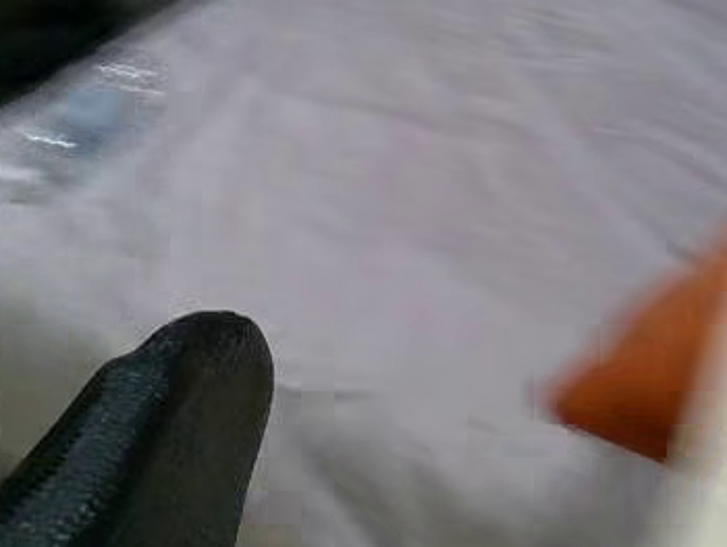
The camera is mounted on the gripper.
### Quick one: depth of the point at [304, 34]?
87.4 cm.

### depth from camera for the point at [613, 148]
60.8 cm.

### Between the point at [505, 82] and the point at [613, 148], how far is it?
15.2 cm.

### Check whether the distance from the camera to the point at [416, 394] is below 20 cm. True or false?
False.

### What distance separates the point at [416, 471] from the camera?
45.0 cm.

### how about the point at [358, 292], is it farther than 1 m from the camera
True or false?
False.

